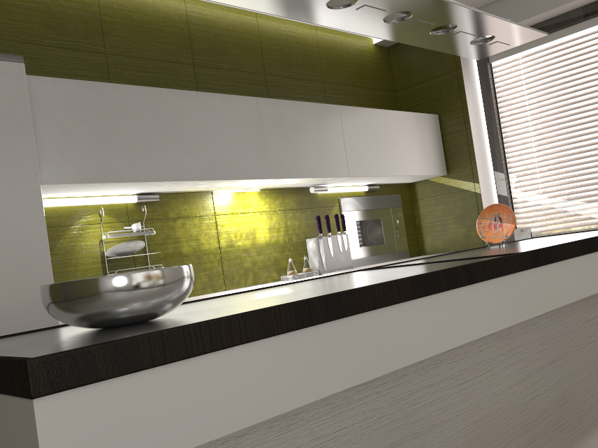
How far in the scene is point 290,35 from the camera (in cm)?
396

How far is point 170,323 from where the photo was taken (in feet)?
3.74

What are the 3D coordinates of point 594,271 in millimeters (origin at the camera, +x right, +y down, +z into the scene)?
(1040, 169, 2204)

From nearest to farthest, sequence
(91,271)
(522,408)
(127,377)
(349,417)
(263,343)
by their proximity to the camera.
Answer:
1. (127,377)
2. (263,343)
3. (349,417)
4. (522,408)
5. (91,271)

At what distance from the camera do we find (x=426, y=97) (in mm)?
4495

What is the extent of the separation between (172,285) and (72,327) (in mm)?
367

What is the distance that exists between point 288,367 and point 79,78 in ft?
7.35

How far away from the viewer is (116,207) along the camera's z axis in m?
2.94

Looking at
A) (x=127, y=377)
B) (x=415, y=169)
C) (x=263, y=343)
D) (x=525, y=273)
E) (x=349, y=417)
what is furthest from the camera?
(x=415, y=169)

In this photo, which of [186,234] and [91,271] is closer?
[91,271]

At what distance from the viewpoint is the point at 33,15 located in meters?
2.79

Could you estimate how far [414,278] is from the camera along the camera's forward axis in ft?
4.76

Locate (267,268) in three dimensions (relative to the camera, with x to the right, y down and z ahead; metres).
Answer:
(-0.18, 0.26, 3.55)

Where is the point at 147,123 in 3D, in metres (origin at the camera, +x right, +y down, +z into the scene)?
(-0.67, -0.44, 2.74)

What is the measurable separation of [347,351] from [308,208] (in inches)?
103

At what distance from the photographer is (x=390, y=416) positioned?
165 cm

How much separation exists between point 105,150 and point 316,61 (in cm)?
193

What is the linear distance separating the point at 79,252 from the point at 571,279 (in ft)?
6.65

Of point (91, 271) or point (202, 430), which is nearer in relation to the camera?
point (202, 430)

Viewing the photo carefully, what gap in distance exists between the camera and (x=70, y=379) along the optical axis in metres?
0.86

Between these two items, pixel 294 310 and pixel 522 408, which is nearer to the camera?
pixel 294 310

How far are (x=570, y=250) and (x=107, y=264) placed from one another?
1.97m

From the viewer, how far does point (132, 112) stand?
8.84ft
